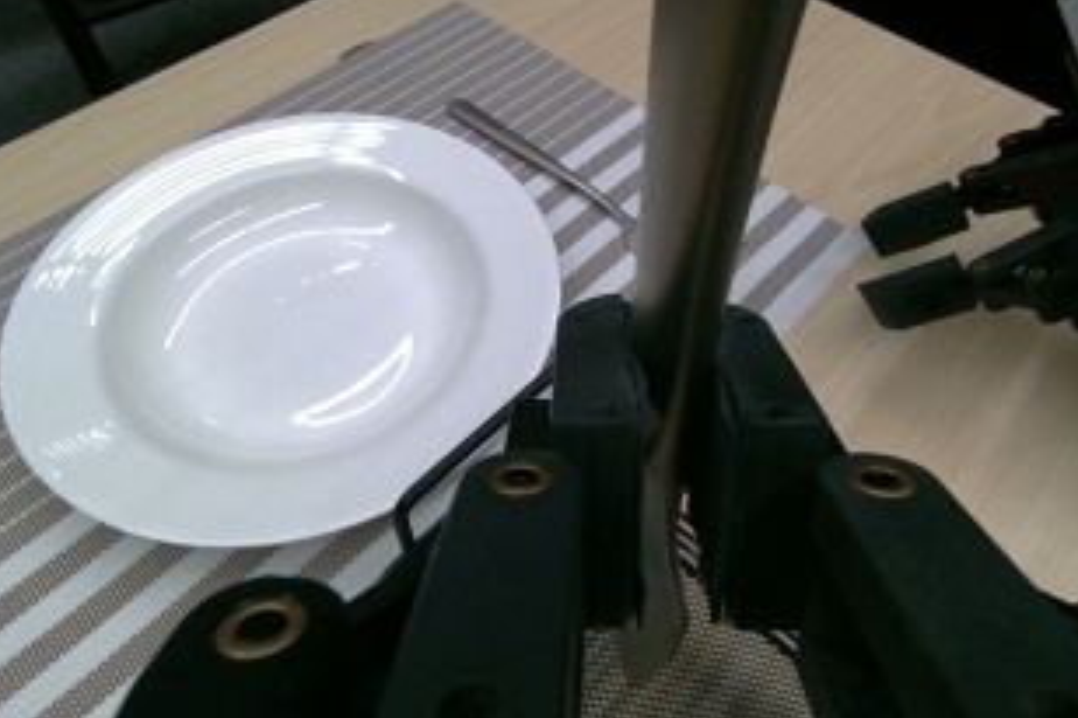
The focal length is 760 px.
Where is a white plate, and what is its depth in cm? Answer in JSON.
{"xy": [281, 316], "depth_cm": 32.6}
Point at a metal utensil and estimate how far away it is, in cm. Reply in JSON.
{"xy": [467, 113], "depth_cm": 41.6}
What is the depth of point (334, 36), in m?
0.460
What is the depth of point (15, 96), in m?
1.359
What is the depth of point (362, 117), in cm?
36.0
